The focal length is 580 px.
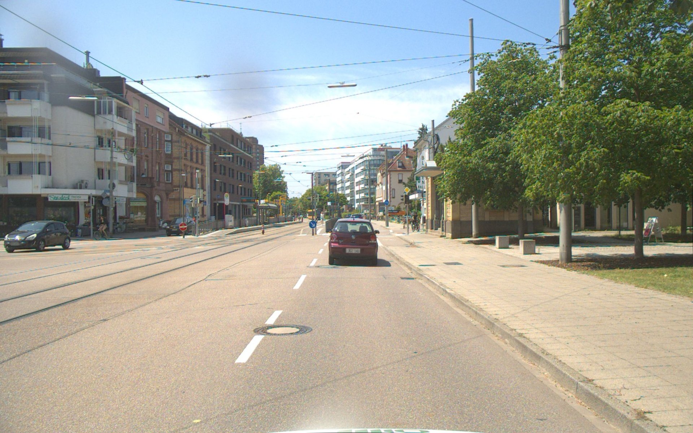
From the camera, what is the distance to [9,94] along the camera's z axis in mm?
47115

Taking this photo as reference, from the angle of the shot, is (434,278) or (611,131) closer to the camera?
(434,278)

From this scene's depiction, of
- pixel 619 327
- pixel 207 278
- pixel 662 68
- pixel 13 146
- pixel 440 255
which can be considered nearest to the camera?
pixel 619 327

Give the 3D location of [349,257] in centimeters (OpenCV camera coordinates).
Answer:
(-9, 131, 1818)

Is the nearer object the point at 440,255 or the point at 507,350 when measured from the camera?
the point at 507,350

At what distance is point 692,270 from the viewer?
13178 millimetres

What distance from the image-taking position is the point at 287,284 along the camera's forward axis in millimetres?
13490

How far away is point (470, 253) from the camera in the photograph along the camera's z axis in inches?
870

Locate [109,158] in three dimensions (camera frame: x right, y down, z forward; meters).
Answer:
(-21.78, -4.65, 52.20)

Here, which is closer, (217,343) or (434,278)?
(217,343)

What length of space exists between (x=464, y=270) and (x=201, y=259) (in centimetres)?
1110

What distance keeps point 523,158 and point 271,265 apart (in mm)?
8539

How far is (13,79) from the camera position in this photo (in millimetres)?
45730

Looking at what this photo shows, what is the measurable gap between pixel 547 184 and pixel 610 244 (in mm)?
10083

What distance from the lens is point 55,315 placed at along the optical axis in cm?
985

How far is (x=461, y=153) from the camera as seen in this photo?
1143 inches

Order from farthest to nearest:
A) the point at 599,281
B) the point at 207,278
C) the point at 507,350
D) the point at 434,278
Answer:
the point at 207,278
the point at 434,278
the point at 599,281
the point at 507,350

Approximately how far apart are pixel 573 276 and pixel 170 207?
237ft

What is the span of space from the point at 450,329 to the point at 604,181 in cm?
987

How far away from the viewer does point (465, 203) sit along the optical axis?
29.7 metres

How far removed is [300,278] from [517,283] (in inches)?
210

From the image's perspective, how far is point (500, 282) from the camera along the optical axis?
12539mm

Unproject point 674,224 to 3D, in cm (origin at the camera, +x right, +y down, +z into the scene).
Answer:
(2002, 66, 3624)
